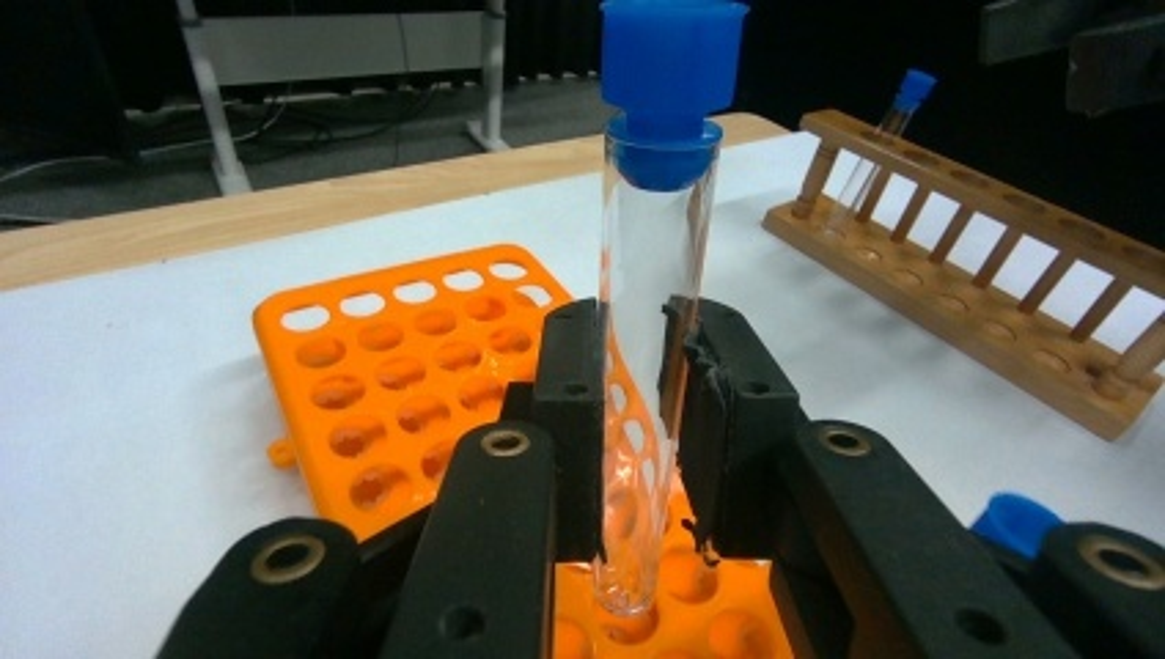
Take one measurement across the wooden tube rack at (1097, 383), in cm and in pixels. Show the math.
Real size ≈ 8.9 cm
Opposite edges: (933, 331), (1019, 190)
Size in pixels = √((1019 - 933)² + (331 - 190)²) = 165 px
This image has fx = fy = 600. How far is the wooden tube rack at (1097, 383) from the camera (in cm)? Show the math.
Depth = focal length · real size / size in pixels = 600 · 8.9 / 165 = 32.4 cm
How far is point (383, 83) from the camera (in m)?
2.07
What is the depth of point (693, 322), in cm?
7.7
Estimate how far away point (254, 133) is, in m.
1.73
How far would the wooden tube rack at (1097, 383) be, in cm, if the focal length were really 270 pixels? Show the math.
Depth = focal length · real size / size in pixels = 270 · 8.9 / 165 = 14.6 cm
